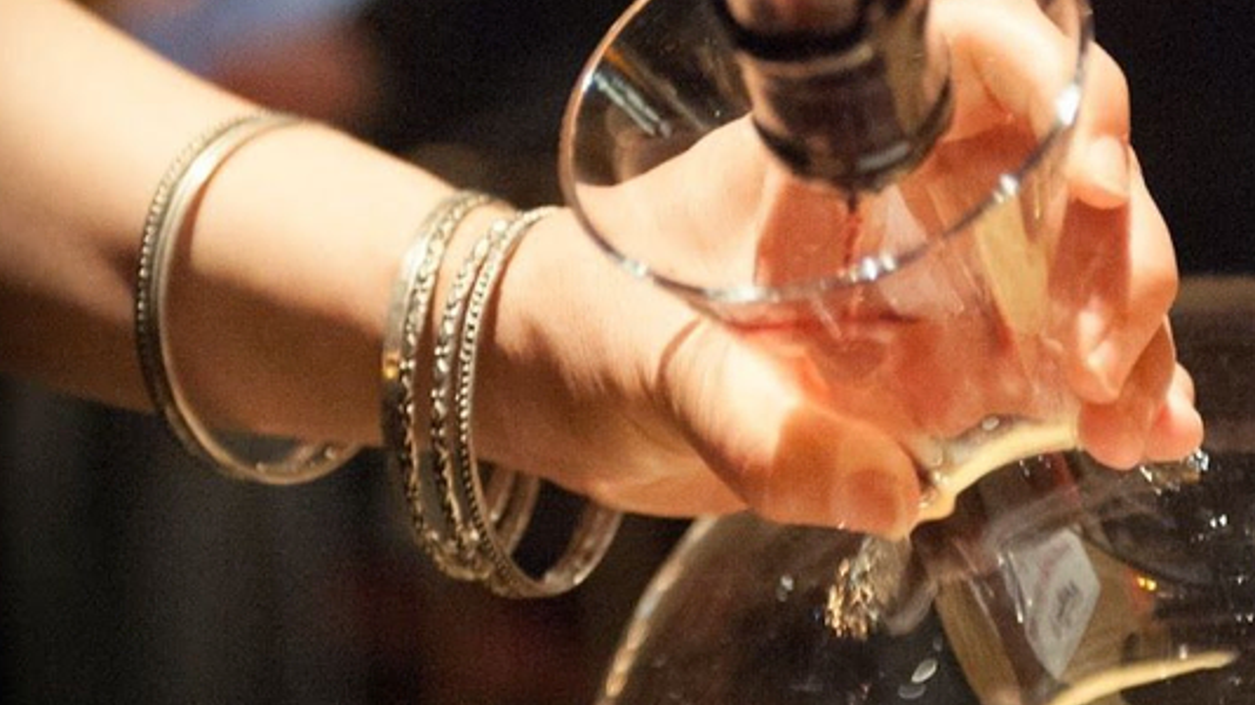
**Question:** I want to know how far the silver bangle bracelet at (405, 379) is from the camera.
1) 77 centimetres
2) 128 centimetres
**Answer:** 1) 77 centimetres

**Question:** Quick one: depth of the surface at (816, 433)?
1) 120 centimetres
2) 68 centimetres
**Answer:** 2) 68 centimetres

**Question:** I'm trying to tell which is farther from the camera, the surface at (830, 34) or the surface at (379, 217).
1) the surface at (379, 217)
2) the surface at (830, 34)
**Answer:** 1) the surface at (379, 217)

**Question:** In this picture, how far from the camera is the surface at (995, 591)?
1) 71 centimetres
2) 32 centimetres
3) 7 centimetres
4) 15 centimetres
**Answer:** 1) 71 centimetres

